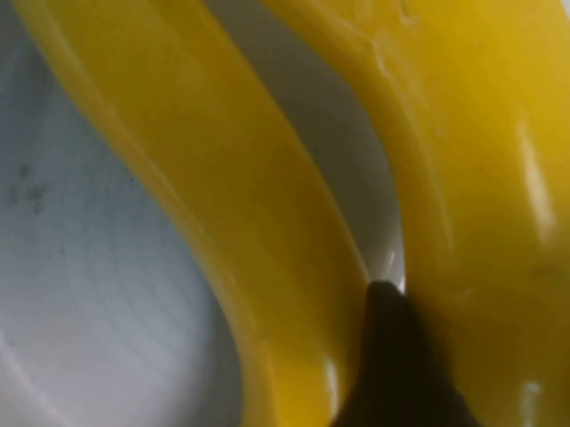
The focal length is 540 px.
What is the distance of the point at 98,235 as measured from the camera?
0.151 metres

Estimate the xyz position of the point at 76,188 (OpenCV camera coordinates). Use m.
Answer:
(-0.056, -0.010, 0.148)

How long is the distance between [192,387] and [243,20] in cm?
10.7

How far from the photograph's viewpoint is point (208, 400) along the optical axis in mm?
166

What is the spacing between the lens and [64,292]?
15.3 cm

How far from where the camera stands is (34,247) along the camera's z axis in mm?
149

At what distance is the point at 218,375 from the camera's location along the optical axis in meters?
0.165

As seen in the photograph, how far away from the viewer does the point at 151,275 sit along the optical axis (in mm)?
156

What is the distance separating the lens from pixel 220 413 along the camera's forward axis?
0.168 metres

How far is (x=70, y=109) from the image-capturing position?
5.66 inches

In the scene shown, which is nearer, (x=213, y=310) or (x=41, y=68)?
(x=41, y=68)

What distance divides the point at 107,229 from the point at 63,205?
13 mm

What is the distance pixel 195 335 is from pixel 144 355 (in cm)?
1.6

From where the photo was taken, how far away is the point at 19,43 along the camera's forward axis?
5.41 inches

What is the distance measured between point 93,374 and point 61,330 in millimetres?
16

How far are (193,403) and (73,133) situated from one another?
0.086m

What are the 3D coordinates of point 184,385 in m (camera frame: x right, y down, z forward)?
(-0.030, 0.048, 0.163)

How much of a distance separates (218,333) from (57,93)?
80 mm

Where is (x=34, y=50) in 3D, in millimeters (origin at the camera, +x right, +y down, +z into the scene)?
(-63, -45, 139)
